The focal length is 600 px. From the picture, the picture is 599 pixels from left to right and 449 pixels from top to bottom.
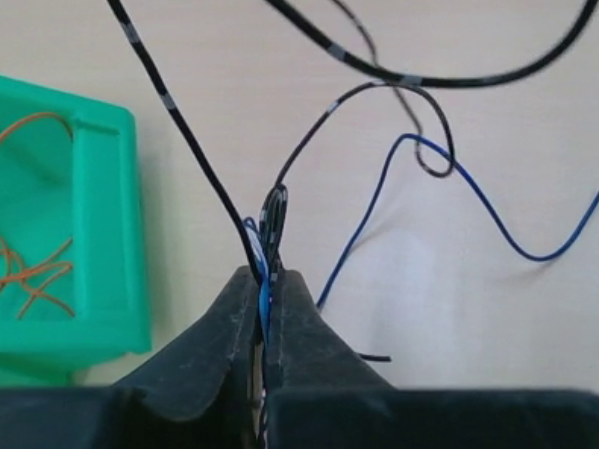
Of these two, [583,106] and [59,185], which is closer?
[583,106]

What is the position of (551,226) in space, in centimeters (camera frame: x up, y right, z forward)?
(-0.1, 10.1, 23.7)

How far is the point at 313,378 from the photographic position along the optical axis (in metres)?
0.081

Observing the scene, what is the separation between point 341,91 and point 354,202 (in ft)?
0.203

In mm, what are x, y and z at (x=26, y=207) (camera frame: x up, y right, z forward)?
(9, -144, 310)

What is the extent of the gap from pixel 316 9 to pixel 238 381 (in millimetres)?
276

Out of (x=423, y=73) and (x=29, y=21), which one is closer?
(x=423, y=73)

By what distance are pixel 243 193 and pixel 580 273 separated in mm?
149

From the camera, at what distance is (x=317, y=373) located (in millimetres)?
82

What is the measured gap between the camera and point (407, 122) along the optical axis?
275 millimetres

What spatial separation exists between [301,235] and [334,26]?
120mm

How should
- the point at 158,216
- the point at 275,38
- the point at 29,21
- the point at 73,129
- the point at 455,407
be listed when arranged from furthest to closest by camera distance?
the point at 29,21 → the point at 275,38 → the point at 158,216 → the point at 73,129 → the point at 455,407

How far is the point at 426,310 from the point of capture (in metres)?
0.236

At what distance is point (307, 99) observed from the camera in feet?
0.970

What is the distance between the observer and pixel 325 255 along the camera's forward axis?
0.258 metres

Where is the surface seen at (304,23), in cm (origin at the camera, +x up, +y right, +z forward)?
(10.5, 0.2, 30.8)

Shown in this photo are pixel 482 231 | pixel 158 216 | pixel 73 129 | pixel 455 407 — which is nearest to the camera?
pixel 455 407

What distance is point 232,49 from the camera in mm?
323

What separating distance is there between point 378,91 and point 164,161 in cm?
11.3

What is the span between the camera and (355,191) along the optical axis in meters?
0.267

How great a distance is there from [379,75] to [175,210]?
11.8cm

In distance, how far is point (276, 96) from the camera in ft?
0.988

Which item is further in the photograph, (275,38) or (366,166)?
(275,38)
